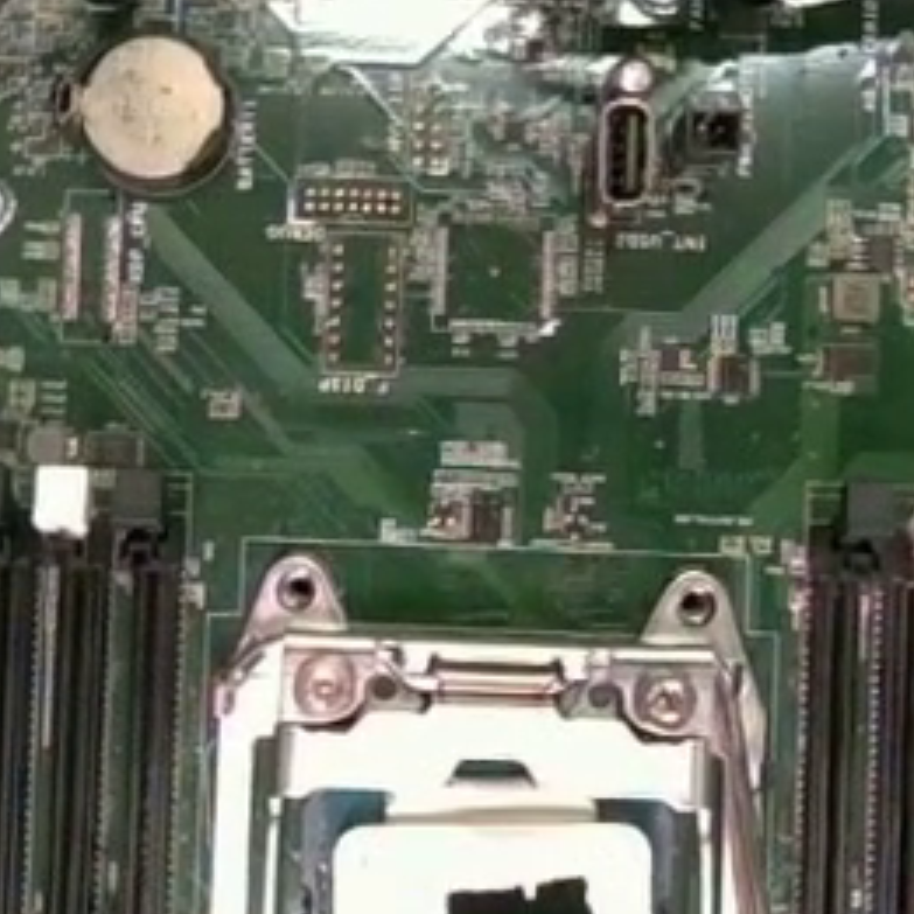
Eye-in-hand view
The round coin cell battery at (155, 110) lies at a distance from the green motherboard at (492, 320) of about 2 inches.
